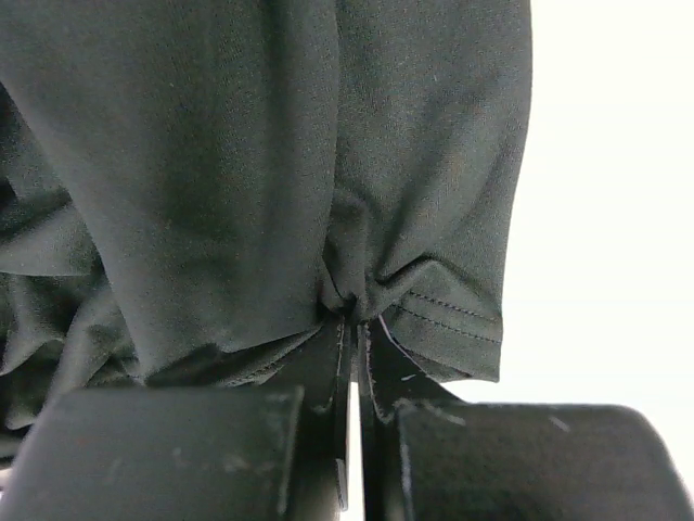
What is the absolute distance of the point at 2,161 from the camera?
3.93 inches

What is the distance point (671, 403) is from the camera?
186 millimetres

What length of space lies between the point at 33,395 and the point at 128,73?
0.126 meters

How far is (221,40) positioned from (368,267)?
0.230 feet

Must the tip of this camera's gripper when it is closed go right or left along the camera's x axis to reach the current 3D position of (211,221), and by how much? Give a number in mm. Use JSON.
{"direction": "left", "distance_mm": 35}

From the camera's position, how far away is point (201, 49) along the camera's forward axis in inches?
3.15

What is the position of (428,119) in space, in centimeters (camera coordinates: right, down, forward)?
(1.9, -3.5, 10.6)

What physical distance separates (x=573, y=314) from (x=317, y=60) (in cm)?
12.3

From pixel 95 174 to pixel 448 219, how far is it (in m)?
0.087

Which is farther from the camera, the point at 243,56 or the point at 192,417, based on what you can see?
the point at 243,56

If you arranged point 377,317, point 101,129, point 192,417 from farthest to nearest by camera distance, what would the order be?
point 377,317
point 101,129
point 192,417

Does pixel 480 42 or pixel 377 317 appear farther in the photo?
pixel 377 317

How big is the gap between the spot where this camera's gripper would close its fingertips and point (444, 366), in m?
0.037

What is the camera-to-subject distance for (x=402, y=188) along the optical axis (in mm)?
115

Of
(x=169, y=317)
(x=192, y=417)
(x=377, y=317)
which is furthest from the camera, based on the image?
(x=377, y=317)

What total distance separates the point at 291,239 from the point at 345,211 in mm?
17

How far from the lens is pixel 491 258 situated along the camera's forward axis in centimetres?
13.0

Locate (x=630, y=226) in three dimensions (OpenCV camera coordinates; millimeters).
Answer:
(85, -11, 127)

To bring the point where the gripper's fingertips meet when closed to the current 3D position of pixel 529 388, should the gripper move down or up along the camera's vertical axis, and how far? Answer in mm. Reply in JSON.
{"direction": "down", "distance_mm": 35}

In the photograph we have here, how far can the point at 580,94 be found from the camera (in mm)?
104

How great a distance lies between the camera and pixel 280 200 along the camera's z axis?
0.106m

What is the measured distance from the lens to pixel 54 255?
0.110 m

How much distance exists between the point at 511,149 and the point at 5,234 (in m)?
0.133

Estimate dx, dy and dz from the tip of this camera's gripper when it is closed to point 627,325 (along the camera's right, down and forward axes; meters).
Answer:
(0.100, 0.004, 0.005)

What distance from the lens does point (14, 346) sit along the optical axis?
0.409ft

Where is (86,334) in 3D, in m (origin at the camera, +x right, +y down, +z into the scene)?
(-0.081, 0.022, 0.128)

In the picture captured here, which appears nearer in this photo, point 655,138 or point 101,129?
point 101,129
